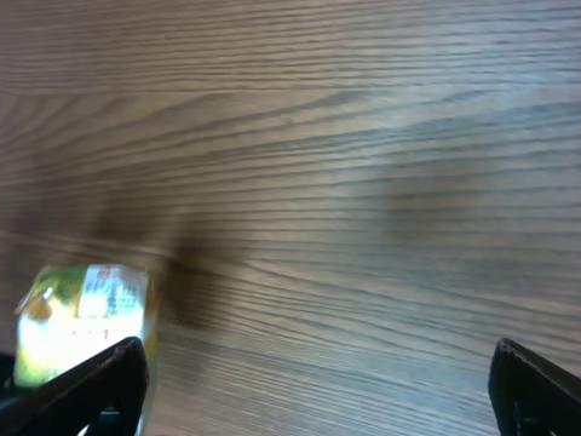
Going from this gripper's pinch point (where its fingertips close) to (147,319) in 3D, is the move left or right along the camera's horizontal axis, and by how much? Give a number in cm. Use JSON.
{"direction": "left", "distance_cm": 8.8}

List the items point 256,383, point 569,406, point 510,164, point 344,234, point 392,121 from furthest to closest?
1. point 256,383
2. point 344,234
3. point 392,121
4. point 510,164
5. point 569,406

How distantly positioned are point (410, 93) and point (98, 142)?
24.9 cm

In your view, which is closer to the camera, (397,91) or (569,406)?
(569,406)

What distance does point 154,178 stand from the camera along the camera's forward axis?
0.314m

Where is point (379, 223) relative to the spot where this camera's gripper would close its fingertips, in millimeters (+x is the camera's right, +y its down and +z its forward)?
(52, -31, 156)

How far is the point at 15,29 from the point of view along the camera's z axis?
13.50 inches

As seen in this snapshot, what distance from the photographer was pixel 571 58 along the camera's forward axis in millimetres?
196

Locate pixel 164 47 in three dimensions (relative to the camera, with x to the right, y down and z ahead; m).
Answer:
(-0.092, -0.124, 0.290)

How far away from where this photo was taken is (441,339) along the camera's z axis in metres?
0.248

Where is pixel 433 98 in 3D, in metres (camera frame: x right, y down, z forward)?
(0.085, -0.070, 0.225)

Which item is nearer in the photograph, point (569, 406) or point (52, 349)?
point (569, 406)

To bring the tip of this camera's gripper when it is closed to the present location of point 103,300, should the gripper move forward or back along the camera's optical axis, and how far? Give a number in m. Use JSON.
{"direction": "forward", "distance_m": 0.126}

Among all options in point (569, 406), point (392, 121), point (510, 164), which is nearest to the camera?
point (569, 406)

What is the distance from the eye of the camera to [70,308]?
0.218m

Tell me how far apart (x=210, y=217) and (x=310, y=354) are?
0.126 meters

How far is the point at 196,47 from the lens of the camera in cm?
28.0

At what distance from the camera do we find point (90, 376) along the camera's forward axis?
0.247 feet

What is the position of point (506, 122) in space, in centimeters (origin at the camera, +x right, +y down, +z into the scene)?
(12.2, -5.4, 21.3)

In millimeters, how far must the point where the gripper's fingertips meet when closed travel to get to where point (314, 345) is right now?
200

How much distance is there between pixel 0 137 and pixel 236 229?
0.826 ft

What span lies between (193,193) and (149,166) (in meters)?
0.044

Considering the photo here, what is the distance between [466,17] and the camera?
0.212 metres

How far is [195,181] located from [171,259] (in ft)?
0.228

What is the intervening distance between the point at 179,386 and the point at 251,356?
8.2 cm

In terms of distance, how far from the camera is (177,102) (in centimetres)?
29.4
